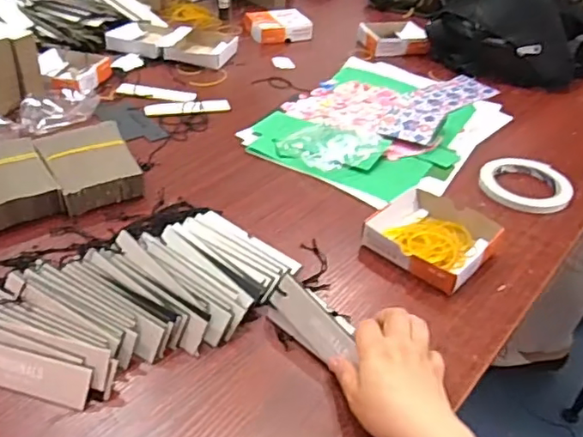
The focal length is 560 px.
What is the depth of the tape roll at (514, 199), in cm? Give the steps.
Edge pixels: (478, 178), (574, 193)
Actual size ≈ 12.0 cm
Size in the image = √((574 − 478)² + (193 − 178)²) = 97 px
Depth = focal length × actual size / size in the image = 560 × 12.0 / 97 = 69.3 cm
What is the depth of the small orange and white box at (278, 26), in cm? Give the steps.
Edge pixels: (244, 29), (313, 23)
Actual size ≈ 13.8 cm
Size in the image = √((313 − 244)² + (29 − 23)²) = 69 px
Depth = focal length × actual size / size in the image = 560 × 13.8 / 69 = 112.0 cm
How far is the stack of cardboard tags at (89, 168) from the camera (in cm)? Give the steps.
Edge pixels: (54, 180), (133, 156)
Actual size ≈ 10.0 cm
Size in the image = √((133 − 54)² + (180 − 156)²) = 83 px
Depth = focal length × actual size / size in the image = 560 × 10.0 / 83 = 67.5 cm
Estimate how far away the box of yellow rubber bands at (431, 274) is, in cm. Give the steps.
Edge pixels: (376, 212), (477, 270)
Actual size ≈ 12.4 cm
Size in the image = √((477 − 376)² + (270 − 212)²) = 116 px
Depth = focal length × actual size / size in the image = 560 × 12.4 / 116 = 59.9 cm
